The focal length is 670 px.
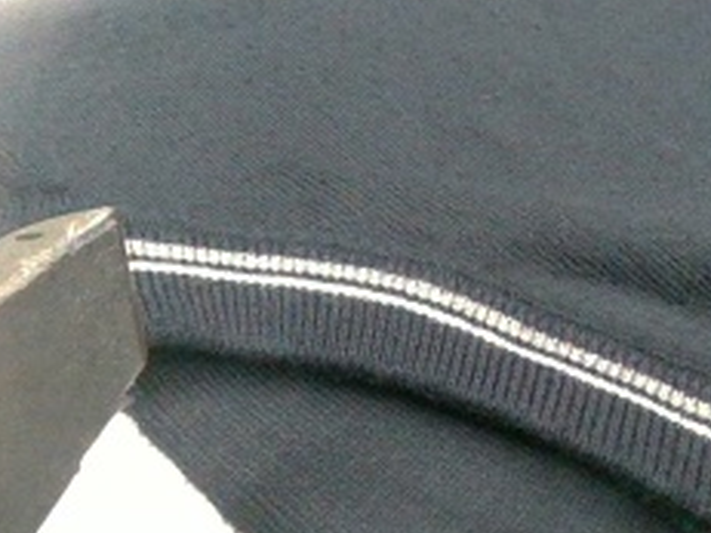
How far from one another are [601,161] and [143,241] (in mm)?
128

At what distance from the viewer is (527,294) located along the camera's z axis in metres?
0.14

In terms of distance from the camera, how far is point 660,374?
0.388 ft

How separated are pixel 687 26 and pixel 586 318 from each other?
7.12 inches

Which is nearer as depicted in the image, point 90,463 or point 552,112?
point 90,463

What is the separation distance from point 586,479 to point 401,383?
0.131 ft

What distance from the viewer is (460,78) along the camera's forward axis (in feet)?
0.69

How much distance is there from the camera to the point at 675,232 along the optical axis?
0.17m

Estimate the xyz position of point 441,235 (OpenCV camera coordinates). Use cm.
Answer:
(2.2, -0.8, 16.4)

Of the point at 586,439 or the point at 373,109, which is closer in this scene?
the point at 586,439

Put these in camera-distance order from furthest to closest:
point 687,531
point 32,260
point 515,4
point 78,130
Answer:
point 515,4
point 78,130
point 687,531
point 32,260

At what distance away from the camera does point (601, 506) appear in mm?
119

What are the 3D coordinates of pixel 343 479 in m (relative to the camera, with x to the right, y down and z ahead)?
(-0.002, 0.039, 0.122)

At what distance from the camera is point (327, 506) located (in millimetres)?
119

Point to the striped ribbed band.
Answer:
(586, 374)

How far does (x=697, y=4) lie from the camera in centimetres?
26.1

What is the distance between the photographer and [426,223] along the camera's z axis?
0.549ft

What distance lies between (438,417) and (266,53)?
0.427ft
